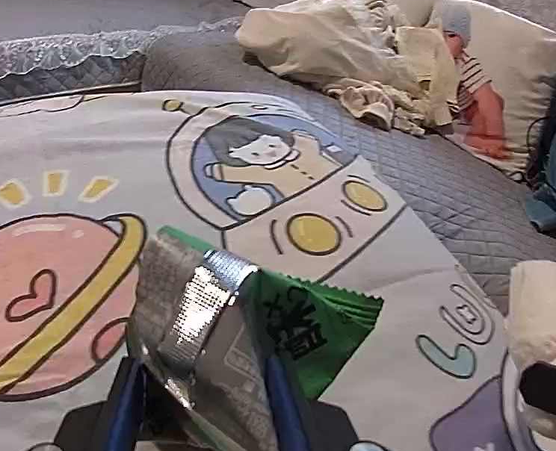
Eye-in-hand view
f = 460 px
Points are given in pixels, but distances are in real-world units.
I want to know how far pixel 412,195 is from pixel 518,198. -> 30.4 cm.
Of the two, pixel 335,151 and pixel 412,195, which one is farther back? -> Pixel 412,195.
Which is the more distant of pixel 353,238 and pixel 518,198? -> Pixel 518,198.
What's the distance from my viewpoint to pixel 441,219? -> 69.9 cm.
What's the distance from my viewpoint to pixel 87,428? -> 8.2 cm.
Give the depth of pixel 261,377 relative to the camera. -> 10.5 cm.
